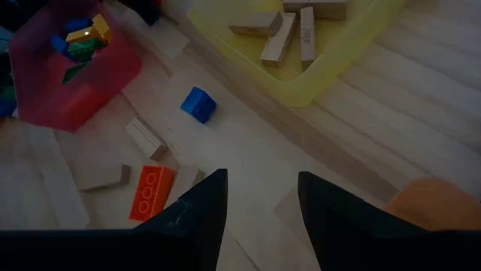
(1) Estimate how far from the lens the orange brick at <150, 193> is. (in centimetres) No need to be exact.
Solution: The orange brick at <150, 193> sits about 27 cm away.
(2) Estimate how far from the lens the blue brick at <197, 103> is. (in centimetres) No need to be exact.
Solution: The blue brick at <197, 103> sits about 29 cm away.
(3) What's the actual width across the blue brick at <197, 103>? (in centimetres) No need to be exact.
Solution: I'd estimate 4 cm.
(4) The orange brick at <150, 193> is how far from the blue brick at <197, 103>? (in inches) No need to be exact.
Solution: Around 5 in.
